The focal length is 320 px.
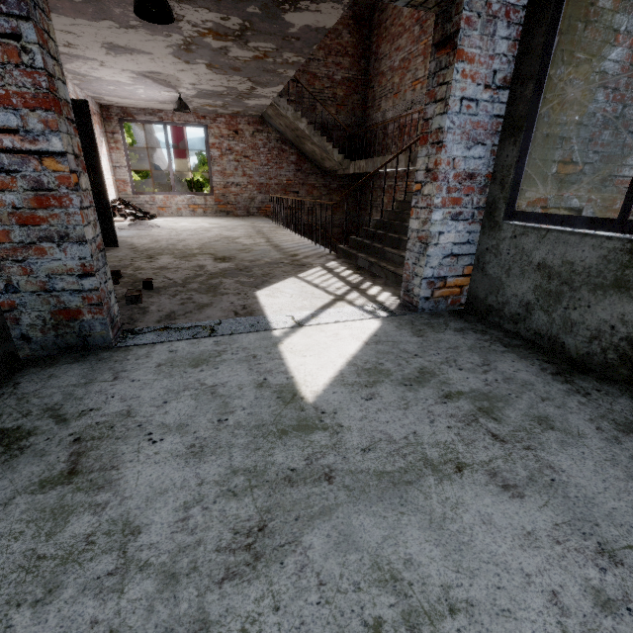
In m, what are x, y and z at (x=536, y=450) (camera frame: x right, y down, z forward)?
(0.95, 0.58, 1.37)

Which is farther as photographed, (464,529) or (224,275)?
(224,275)

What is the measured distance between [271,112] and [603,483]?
1130 cm

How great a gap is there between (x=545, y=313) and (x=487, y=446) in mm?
1388

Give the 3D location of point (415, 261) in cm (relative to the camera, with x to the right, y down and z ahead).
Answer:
(88, -49, 280)

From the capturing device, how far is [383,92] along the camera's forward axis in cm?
1059

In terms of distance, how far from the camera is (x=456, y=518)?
108cm

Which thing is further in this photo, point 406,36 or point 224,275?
point 406,36

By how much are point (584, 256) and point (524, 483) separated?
156 centimetres

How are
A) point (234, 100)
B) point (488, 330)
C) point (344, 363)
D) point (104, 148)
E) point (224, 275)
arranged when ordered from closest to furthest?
point (344, 363)
point (488, 330)
point (224, 275)
point (234, 100)
point (104, 148)

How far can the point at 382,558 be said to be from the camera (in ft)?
3.14

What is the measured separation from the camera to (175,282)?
3.59m

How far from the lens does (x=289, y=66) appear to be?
20.3 ft

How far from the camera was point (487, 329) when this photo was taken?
2.55 metres

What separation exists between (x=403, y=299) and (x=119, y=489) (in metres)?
2.58

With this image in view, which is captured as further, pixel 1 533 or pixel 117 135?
pixel 117 135

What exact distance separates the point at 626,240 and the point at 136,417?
2.77 meters

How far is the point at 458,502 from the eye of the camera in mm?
1130

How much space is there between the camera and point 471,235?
2727 millimetres

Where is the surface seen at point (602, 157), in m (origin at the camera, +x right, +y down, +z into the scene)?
(2.59, -1.44, 2.87)

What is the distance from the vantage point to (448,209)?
2.56 metres

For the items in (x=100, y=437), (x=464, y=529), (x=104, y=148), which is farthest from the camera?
(x=104, y=148)

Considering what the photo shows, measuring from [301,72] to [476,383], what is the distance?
1244 cm
